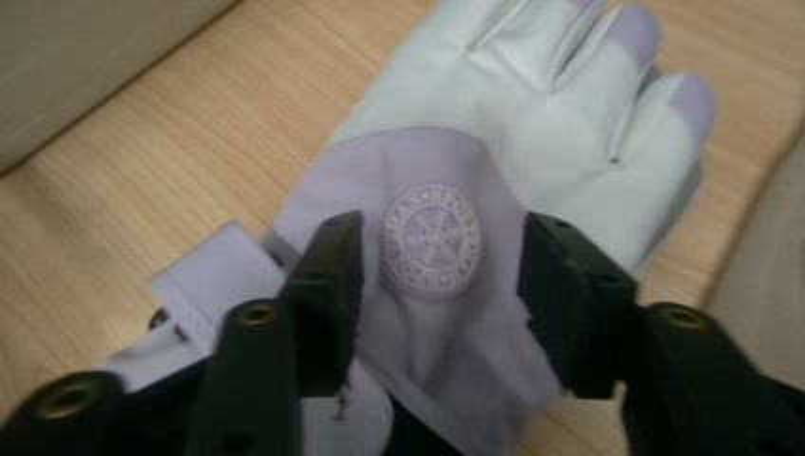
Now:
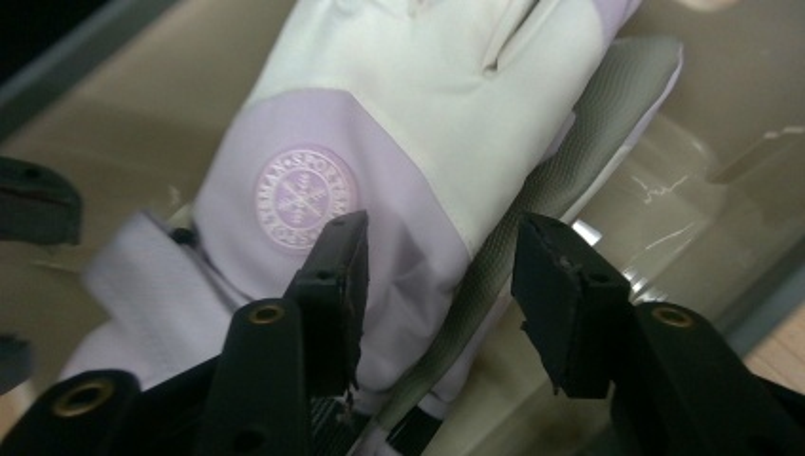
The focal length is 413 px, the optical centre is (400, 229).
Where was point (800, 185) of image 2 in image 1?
out of view
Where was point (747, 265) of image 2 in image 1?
out of view
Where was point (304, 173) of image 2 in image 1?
moved
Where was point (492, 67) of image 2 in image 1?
moved
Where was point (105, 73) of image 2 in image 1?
out of view
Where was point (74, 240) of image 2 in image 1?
moved
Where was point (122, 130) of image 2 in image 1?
out of view
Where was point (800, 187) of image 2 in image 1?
out of view
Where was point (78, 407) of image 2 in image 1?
on the gripper
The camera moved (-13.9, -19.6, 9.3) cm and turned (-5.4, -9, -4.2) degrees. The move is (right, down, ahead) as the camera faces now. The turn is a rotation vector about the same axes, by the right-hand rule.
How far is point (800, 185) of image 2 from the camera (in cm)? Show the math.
Match in image 1: out of view, so can't triangulate
Depth by eye ≈ 14.1 cm
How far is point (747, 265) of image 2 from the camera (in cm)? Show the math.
Match in image 1: out of view, so can't triangulate
Depth by eye ≈ 15.4 cm
